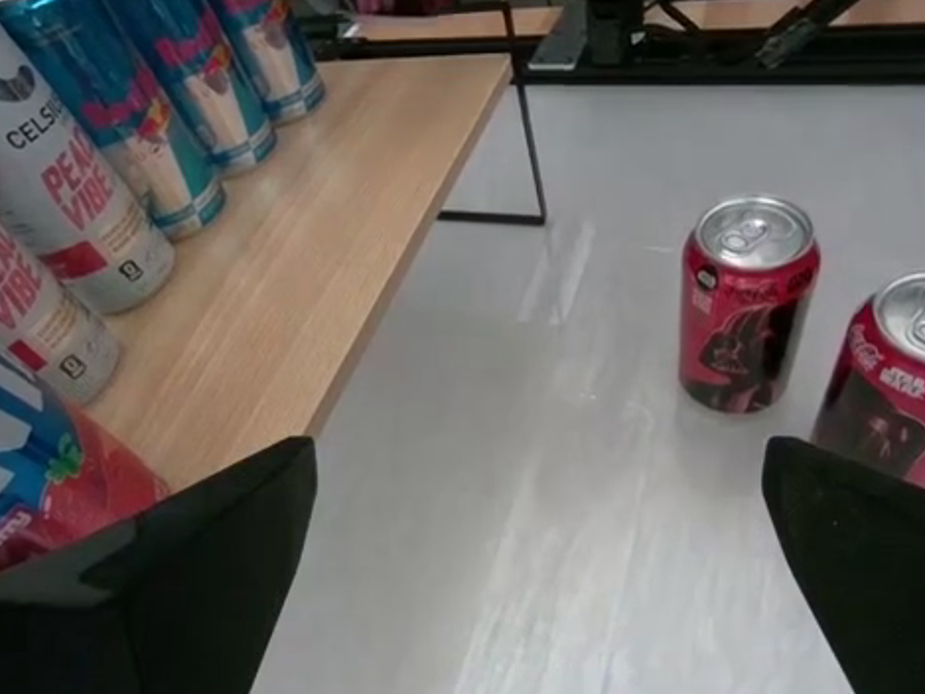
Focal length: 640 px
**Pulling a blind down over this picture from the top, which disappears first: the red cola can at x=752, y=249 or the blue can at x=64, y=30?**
the blue can

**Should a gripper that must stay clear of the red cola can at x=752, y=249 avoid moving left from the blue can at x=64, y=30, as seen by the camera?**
no

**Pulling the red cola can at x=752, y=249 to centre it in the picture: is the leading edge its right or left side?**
left

